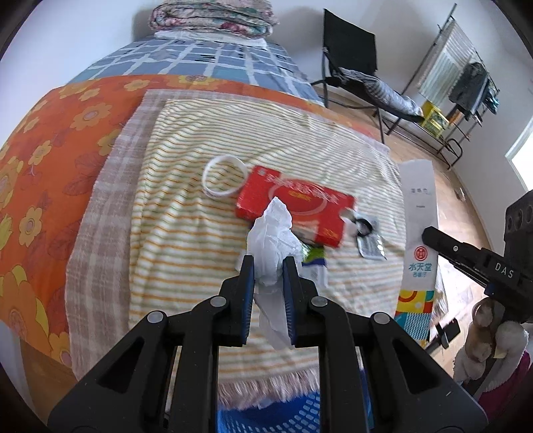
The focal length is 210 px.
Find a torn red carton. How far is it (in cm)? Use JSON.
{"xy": [315, 206], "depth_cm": 25.5}
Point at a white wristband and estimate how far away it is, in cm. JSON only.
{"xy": [215, 194], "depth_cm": 24.4}
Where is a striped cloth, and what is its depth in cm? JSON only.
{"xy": [187, 238], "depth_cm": 21.3}
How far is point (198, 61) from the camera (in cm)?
59.9
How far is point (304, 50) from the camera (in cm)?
132.2
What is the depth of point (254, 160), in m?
0.304
